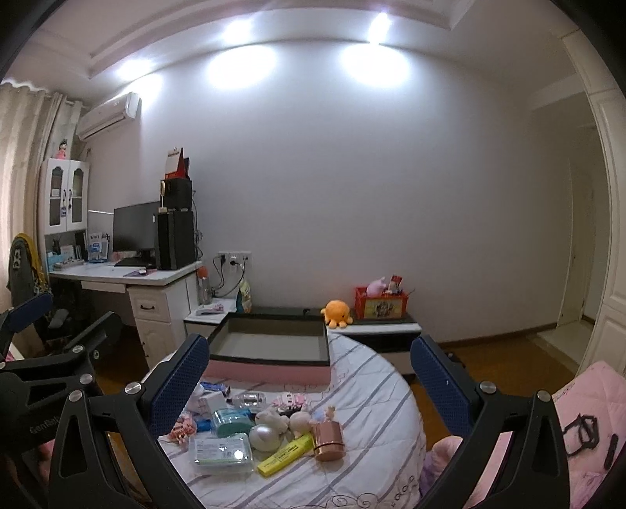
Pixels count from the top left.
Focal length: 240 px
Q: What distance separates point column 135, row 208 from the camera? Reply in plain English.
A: About 4.6 feet from the camera.
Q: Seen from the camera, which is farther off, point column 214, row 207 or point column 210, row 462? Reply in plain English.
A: point column 214, row 207
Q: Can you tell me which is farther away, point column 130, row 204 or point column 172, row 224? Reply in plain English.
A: Probably point column 130, row 204.
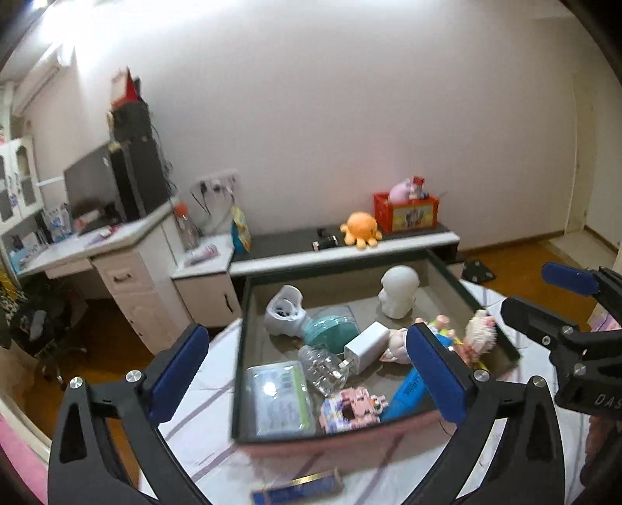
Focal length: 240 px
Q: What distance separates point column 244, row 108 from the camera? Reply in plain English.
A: About 3.3 feet from the camera.
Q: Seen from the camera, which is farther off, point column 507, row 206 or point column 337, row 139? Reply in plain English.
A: point column 507, row 206
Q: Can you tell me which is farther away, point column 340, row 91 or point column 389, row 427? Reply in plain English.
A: Probably point column 340, row 91.
